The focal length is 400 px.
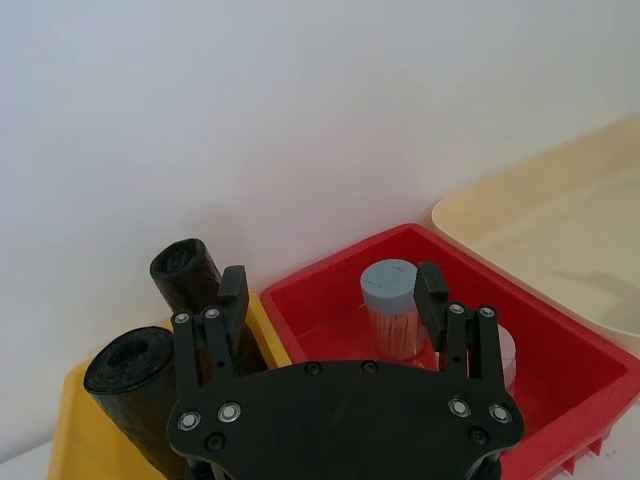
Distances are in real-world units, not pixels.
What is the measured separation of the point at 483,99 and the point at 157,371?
405mm

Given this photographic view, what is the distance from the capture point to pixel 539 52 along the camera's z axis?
422 mm

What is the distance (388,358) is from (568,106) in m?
0.375

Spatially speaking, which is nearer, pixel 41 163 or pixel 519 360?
pixel 41 163

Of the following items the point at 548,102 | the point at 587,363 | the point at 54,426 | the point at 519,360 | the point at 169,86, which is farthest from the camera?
the point at 548,102

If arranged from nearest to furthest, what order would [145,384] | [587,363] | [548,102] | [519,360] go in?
[145,384] < [587,363] < [519,360] < [548,102]

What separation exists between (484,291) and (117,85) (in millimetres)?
333

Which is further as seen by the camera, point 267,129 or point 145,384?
point 267,129

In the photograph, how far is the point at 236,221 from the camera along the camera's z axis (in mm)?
356

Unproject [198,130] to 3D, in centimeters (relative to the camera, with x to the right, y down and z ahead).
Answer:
(-9.7, -8.9, 31.6)

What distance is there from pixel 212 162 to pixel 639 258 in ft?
1.450

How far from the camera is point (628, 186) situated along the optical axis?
0.514 metres

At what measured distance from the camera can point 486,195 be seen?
1.532 ft

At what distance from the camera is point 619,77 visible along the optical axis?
1.580 ft

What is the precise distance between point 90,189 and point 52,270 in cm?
7.3

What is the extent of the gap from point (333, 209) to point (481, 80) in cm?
20.7

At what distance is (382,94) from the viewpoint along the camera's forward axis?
371 millimetres

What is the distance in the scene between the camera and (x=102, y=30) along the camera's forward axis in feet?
0.871

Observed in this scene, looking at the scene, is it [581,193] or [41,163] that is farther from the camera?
[581,193]

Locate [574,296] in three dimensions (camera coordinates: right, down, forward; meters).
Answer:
(0.256, 0.056, 0.391)

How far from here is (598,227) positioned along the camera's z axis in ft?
1.523

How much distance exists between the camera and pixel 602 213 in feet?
1.584

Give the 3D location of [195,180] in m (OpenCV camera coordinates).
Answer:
(-0.103, -0.050, 0.329)
